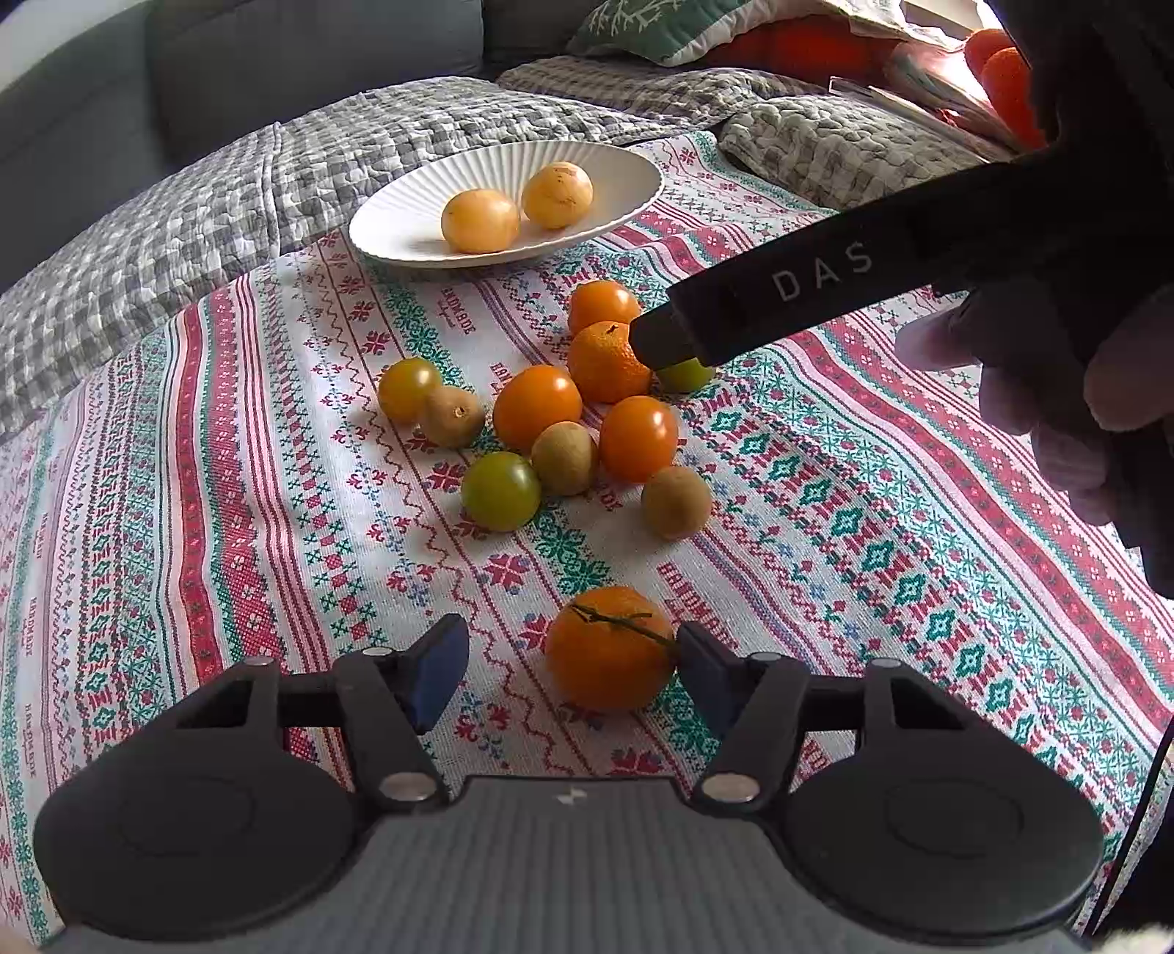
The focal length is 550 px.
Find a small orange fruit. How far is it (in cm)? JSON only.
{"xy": [609, 667], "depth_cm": 14.4}
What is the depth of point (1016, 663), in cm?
14.7
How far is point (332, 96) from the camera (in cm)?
63.0
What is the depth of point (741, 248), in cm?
31.6
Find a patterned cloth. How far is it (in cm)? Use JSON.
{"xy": [221, 498], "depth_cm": 22.4}
